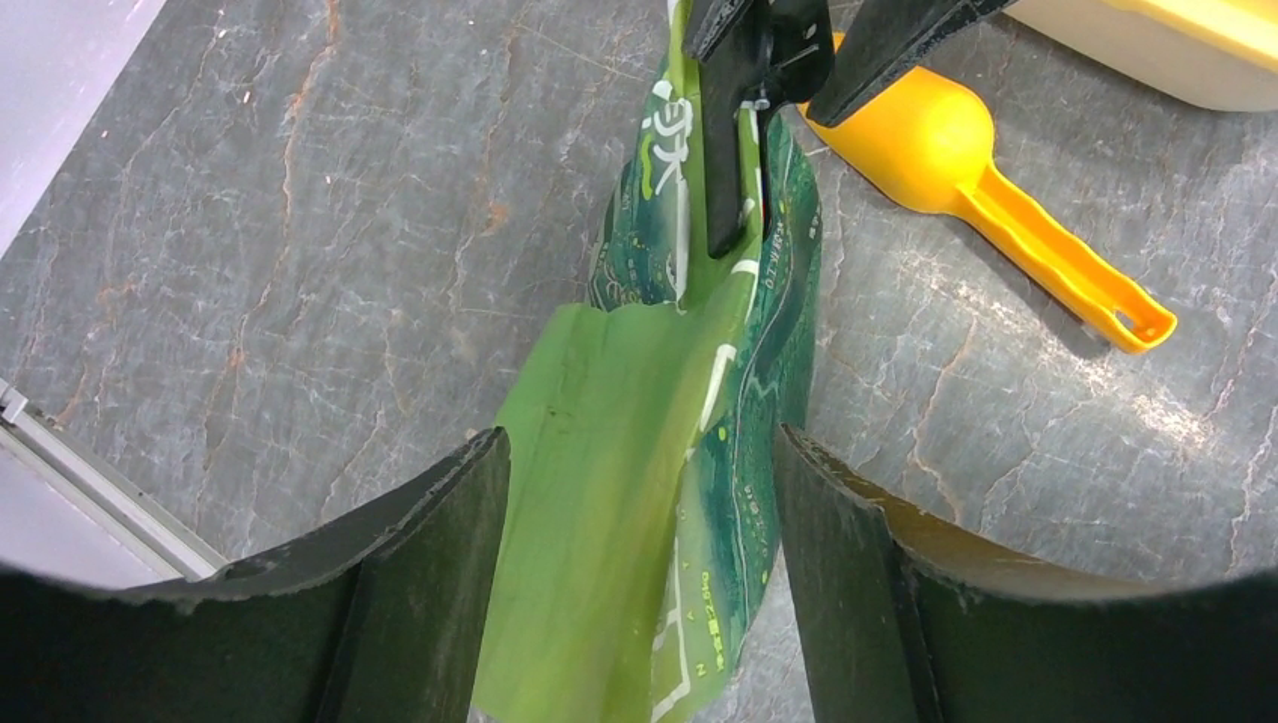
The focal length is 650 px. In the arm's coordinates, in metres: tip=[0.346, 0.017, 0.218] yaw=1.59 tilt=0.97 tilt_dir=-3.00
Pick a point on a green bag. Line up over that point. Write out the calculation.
Green bag: at (709, 377)
Going straight down, the gripper lands at: (658, 440)
Error right in the image ≈ 0.013 m
Error up in the image ≈ 0.016 m
Image right, in the arm's axes = (cos(yaw), sin(yaw)) = (cos(1.59), sin(1.59)) = (-0.019, 1.000)
Image up, in the arm's axes = (-sin(yaw), cos(yaw)) = (-1.000, -0.019)
Move = error right × image right + error up × image up = 0.013 × (-0.019, 1.000) + 0.016 × (-1.000, -0.019) = (-0.016, 0.013) m
Target = tip + move = (0.346, 0.017) + (-0.016, 0.013) = (0.330, 0.030) m
Length of the move = √((-0.016)² + 0.013²) = 0.021 m
Lined up before the move (within 0.02 m)? 0.021 ≥ 0.02, so no
